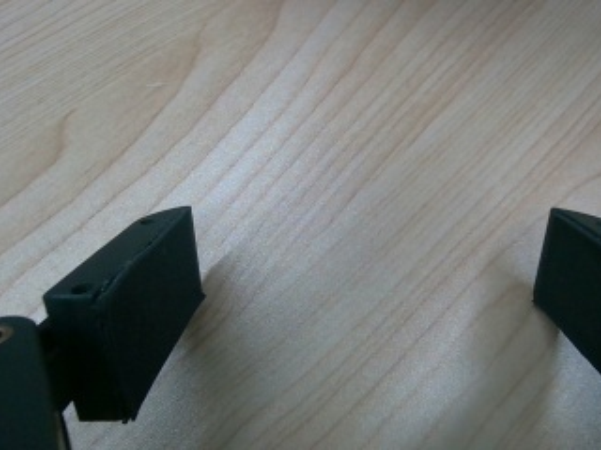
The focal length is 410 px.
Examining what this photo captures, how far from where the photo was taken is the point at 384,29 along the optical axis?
0.451 feet

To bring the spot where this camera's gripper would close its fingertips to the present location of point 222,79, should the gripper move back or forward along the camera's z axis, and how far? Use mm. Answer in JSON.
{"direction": "forward", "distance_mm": 21}

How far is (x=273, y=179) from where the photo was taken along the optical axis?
114 mm

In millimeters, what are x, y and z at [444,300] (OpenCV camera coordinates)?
(35, 18, 96)

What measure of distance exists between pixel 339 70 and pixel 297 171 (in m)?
0.04

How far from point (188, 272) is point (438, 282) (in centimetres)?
5.9

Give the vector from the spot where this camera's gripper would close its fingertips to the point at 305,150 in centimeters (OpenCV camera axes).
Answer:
(-1.8, -2.8, 0.7)

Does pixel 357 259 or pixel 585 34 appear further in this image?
pixel 585 34

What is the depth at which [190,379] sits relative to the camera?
0.306 feet

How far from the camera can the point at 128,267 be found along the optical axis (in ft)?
0.23

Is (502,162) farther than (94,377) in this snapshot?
Yes

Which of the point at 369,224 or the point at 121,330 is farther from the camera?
the point at 369,224

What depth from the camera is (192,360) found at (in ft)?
0.31

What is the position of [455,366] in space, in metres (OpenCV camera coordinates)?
(0.035, 0.032, 0.089)

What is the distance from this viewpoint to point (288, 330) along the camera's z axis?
0.10 metres

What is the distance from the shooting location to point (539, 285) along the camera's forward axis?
0.300ft

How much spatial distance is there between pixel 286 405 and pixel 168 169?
0.07 metres

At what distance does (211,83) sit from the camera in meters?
0.13

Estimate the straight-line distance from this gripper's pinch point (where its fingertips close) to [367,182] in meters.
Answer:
0.02

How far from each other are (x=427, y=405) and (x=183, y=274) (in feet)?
0.20

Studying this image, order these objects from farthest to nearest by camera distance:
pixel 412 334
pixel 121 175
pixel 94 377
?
pixel 121 175, pixel 412 334, pixel 94 377

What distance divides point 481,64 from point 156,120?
105 millimetres

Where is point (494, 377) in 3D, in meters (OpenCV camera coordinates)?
(0.044, 0.034, 0.088)

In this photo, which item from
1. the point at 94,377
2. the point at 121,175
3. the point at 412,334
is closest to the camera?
the point at 94,377

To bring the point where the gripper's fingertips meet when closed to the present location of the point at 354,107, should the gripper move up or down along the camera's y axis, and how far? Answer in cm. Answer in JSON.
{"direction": "up", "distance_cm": 4.2}

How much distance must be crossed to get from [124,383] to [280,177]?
65 millimetres

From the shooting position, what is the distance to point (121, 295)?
67 millimetres
